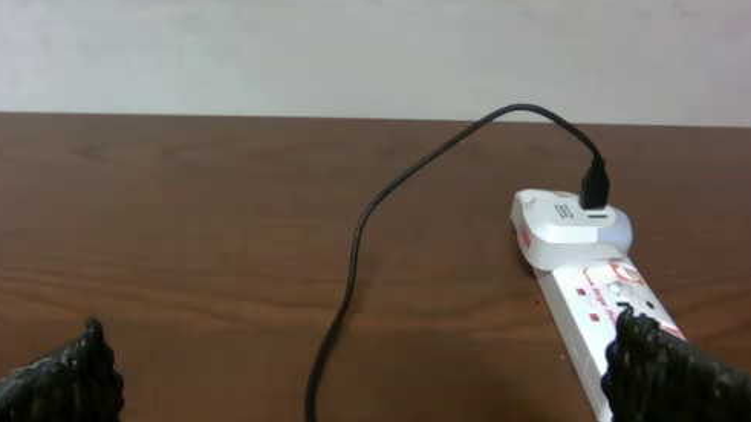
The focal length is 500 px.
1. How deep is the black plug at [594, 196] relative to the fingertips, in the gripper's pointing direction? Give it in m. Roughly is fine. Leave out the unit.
0.23
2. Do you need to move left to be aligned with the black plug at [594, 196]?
No.
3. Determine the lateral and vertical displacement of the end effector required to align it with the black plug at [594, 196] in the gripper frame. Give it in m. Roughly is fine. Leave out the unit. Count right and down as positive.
[0.16, 0.07]
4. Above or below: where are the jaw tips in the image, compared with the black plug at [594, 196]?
Below.
